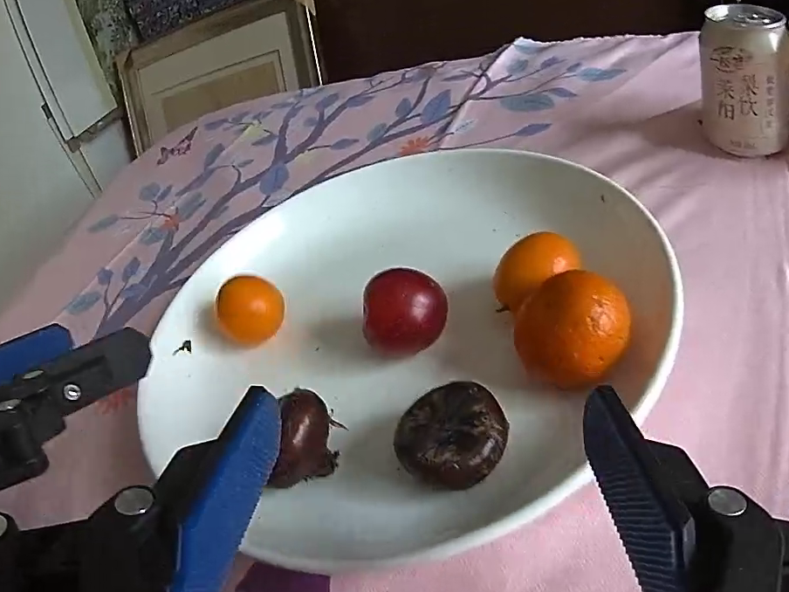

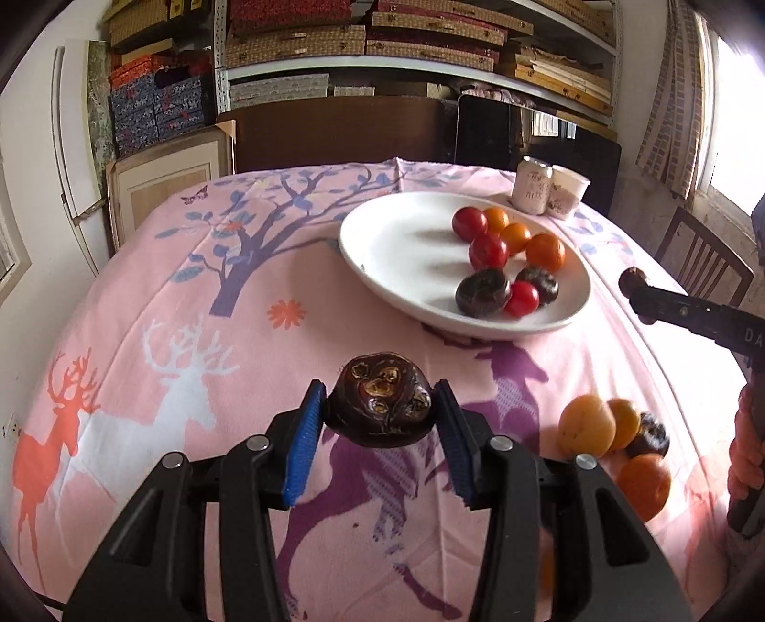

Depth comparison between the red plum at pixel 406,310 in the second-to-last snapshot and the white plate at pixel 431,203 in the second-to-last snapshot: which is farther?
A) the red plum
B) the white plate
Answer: B
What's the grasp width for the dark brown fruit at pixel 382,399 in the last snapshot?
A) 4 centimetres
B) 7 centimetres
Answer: A
